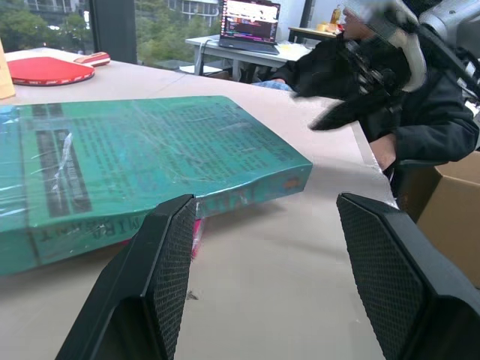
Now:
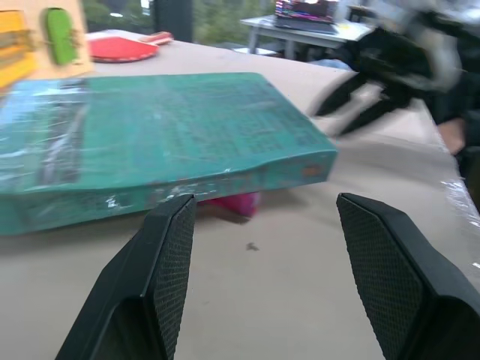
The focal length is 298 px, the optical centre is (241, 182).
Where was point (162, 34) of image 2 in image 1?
[99, 54]
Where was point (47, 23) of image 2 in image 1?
out of view
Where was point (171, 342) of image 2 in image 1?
on the gripper
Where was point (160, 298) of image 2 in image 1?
on the gripper
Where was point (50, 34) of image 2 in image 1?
out of view
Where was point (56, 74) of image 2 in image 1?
out of view
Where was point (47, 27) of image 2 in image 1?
out of view
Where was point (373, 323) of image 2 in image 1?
on the gripper
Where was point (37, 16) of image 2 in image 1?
out of view
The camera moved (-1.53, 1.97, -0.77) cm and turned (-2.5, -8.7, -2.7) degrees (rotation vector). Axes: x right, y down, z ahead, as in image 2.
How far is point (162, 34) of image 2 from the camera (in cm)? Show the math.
Match in image 1: (99, 54)
Lens distortion: small
Corrected for the turn = (99, 54) rotated by (2.5, 8.7, 2.7) degrees = (155, 41)
Shift in x = 155 - 162 = -7 px, too small to triangulate
Depth by eye ≈ 69.4 cm
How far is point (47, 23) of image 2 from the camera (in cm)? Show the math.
Match in image 1: out of view, so can't triangulate
Depth by eye ≈ 39.3 cm
